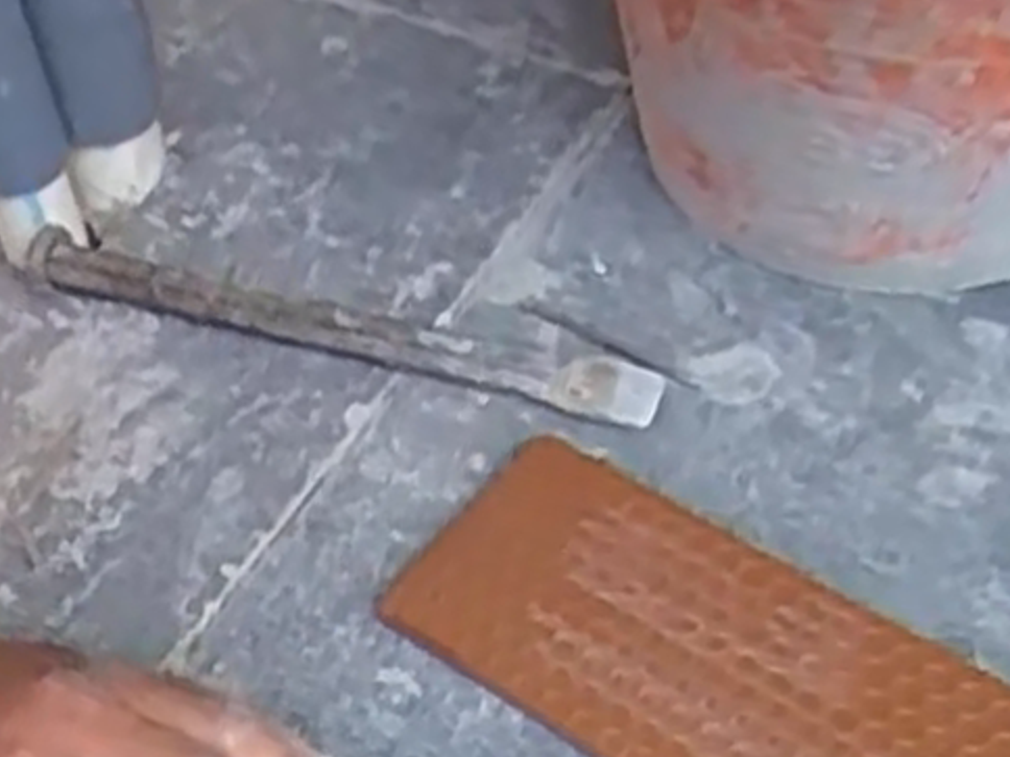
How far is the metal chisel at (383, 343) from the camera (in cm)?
54.0
